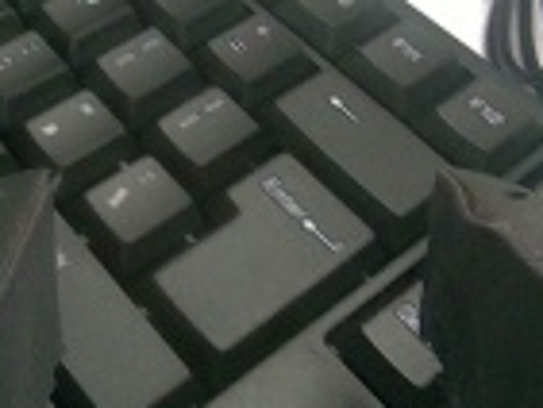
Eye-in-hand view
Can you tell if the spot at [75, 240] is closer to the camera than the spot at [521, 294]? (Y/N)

N.

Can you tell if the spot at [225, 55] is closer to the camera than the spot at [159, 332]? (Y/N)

N.

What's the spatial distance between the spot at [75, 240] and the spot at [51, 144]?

Between the spot at [75, 240] and the spot at [51, 144], the distance is 2.0 cm.

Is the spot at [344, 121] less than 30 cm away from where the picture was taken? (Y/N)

Y.

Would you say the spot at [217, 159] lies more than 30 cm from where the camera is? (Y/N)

N.

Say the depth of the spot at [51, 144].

The spot at [51, 144] appears at a camera distance of 14.2 cm.

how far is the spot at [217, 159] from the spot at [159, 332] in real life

Straight-line distance, the spot at [159, 332] to the spot at [217, 159]: 3.2 cm.

